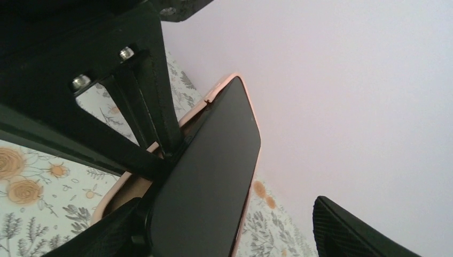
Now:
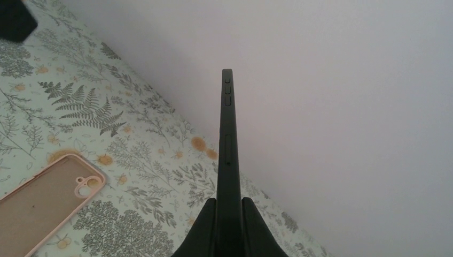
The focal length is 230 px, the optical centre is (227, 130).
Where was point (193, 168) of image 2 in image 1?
[254, 216]
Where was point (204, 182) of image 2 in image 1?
[264, 234]
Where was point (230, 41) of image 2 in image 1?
[321, 97]
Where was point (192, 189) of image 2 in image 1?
[253, 241]
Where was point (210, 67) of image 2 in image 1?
[291, 116]
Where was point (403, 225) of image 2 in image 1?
out of view
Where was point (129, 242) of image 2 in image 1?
out of view
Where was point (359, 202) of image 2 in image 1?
out of view
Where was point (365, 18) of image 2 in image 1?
out of view
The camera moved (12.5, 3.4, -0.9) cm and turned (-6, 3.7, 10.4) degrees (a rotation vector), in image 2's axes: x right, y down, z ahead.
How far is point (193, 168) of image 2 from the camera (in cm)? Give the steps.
Match in image 1: (254, 216)
Lens distortion: small
With the camera's turn undone = (254, 216) rotated by (6, -3.7, -10.4) degrees = (251, 184)
Parallax in x = 251 - 193 = 58 px
Pixels from centre = 251 - 227 = 24 px
Depth = (focal length · move right - pixels from centre · move ahead) / parallax = (230 · 12.5 - 24 · (-0.9)) / 58 = (2875 - (-21.6)) / 58 = 2896.6 / 58 = 49.9 cm
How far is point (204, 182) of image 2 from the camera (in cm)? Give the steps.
Match in image 1: (264, 234)
Lens distortion: small
With the camera's turn undone = (264, 234) rotated by (6, -3.7, -10.4) degrees = (263, 199)
Parallax in x = 263 - 204 = 59 px
Pixels from centre = 263 - 227 = 36 px
Depth = (focal length · move right - pixels from centre · move ahead) / parallax = (230 · 12.5 - 36 · (-0.9)) / 59 = (2875 - (-32.4)) / 59 = 2907.4 / 59 = 49.3 cm
